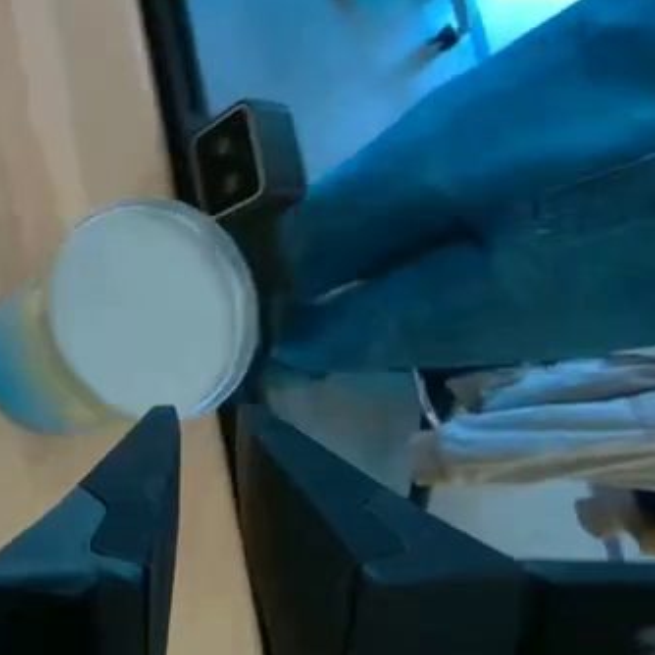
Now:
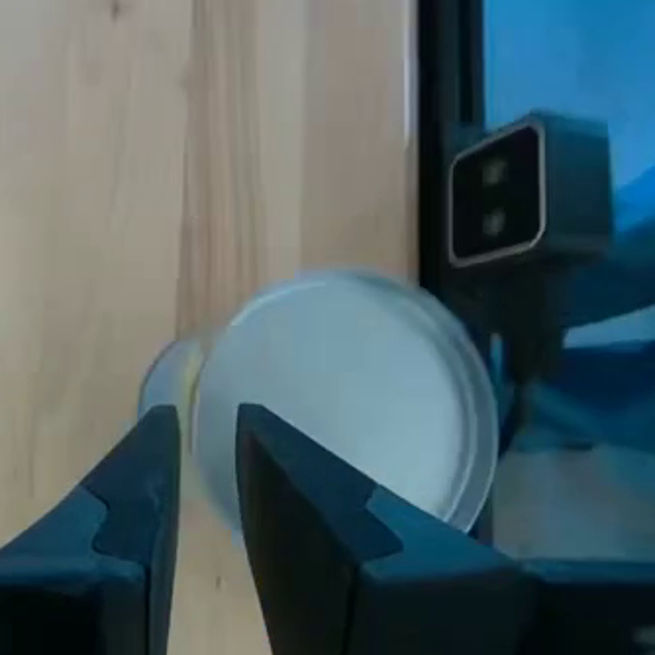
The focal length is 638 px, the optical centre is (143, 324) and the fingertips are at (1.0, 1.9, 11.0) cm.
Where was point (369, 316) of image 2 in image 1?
[155, 239]
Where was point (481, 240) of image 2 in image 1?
[223, 197]
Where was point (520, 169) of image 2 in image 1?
[239, 141]
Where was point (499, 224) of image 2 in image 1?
[233, 183]
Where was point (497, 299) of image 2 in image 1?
[243, 239]
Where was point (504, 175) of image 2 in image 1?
[229, 147]
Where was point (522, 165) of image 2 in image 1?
[239, 138]
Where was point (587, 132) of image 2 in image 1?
[276, 110]
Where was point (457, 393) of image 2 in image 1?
[233, 297]
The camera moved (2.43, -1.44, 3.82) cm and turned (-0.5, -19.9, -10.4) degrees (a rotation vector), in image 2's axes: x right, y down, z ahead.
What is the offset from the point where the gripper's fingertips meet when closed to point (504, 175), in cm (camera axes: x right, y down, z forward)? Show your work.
Same point in image 1: (229, 147)
Lens distortion: small
Without the rotation = (229, 147) rotated by (0.5, 19.9, 10.4) degrees = (513, 161)
Parallax in y = 161 - 175 = -14 px
Pixels from centre = 161 - 324 = -163 px
Depth = (focal length · move down - pixels from centre · move ahead) / parallax = (638 · (-1.44) - (-163) · 3.82) / (-14) = (-918.72 - (-622.66)) / (-14) = -296.06 / (-14) = 21.1 cm
Right of the camera ≈ 12.1 cm
Down from the camera ≈ -5.0 cm
From the fingertips = (right, down, depth) - fingertips = (12.1, -5.0, 21.1) - (1.0, 1.9, 11.0) = (11.1, -6.9, 10.1) cm
Would the fingertips close on that exact spot? no
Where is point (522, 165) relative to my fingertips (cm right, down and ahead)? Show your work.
Same point in image 1: (239, 138)
Lens distortion: small
Without the rotation = (239, 138) rotated by (0.5, 19.9, 10.4) degrees = (528, 152)
Parallax in y = 152 - 165 = -13 px
Pixels from centre = 152 - 324 = -172 px
Depth = (focal length · move down - pixels from centre · move ahead) / parallax = (638 · (-1.44) - (-172) · 3.82) / (-13) = (-918.72 - (-657.04)) / (-13) = -261.68 / (-13) = 20.1 cm
Right of the camera ≈ 12.1 cm
Down from the camera ≈ -5.1 cm
From the fingertips = (right, down, depth) - fingertips = (12.1, -5.1, 20.1) - (1.0, 1.9, 11.0) = (11.1, -7.0, 9.1) cm
Would the fingertips close on that exact spot? no
